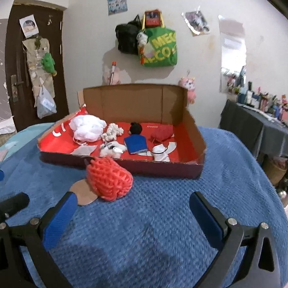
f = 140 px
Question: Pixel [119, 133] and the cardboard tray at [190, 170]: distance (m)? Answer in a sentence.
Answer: I'd say 0.217 m.

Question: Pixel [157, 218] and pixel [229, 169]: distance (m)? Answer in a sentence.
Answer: I'd say 0.206 m.

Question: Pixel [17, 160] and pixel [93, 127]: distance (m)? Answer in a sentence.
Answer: I'd say 0.264 m.

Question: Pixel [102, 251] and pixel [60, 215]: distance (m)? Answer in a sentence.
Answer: I'd say 0.099 m.

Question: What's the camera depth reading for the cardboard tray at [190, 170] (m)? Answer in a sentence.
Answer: That's 0.223 m.

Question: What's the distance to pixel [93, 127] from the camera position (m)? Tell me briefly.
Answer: Looks like 0.335 m.

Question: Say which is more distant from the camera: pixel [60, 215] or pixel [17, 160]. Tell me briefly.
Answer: Farther: pixel [17, 160]

